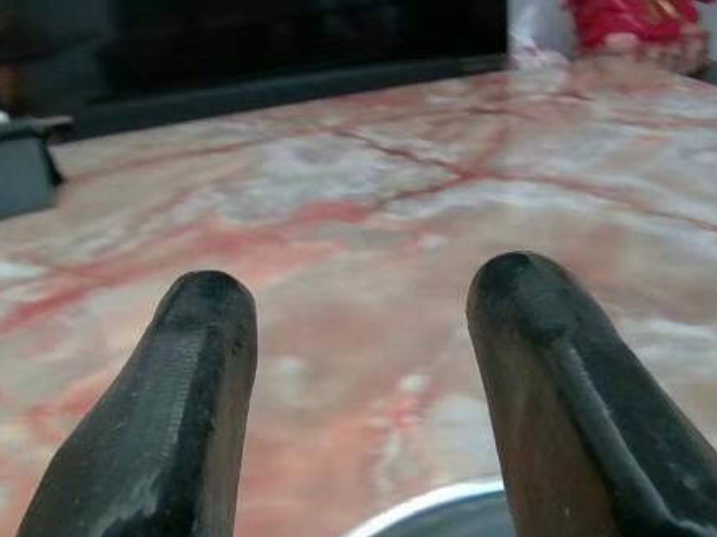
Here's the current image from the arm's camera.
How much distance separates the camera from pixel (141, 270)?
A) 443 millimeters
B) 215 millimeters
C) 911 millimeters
A)
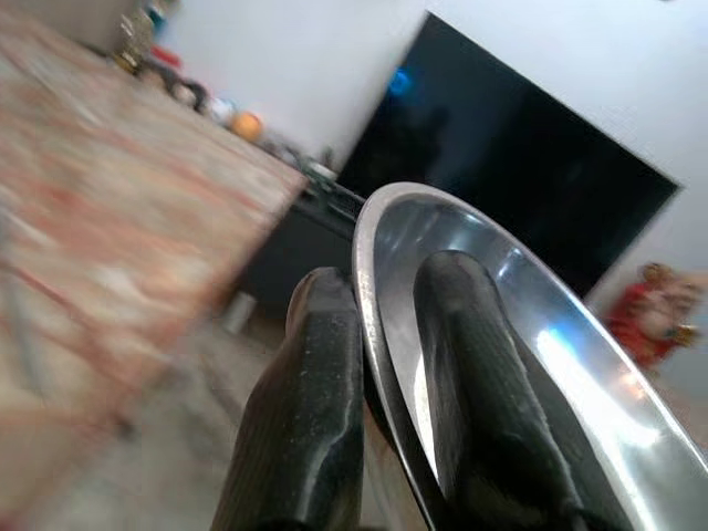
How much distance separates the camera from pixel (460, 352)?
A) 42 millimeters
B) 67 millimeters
B)
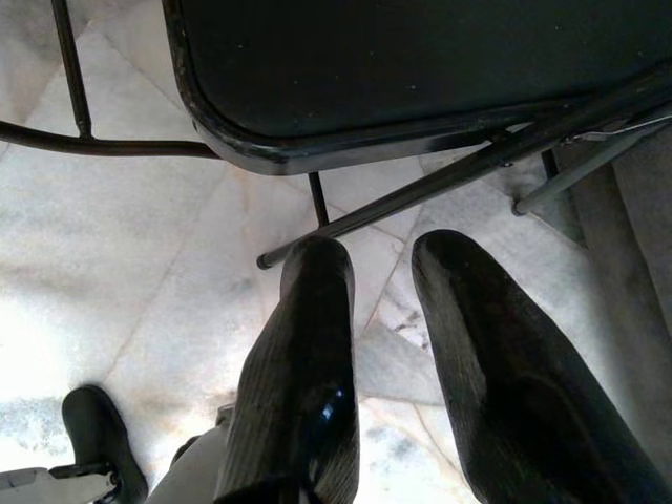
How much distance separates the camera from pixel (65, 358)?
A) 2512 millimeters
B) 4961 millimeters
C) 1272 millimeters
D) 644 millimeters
D)
